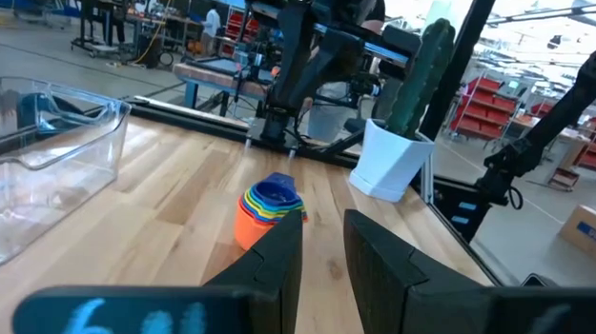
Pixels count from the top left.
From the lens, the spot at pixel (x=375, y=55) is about 293 mm away.
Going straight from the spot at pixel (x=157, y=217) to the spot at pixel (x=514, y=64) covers 5275 mm.
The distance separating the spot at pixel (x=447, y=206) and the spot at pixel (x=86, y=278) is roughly 801 mm.
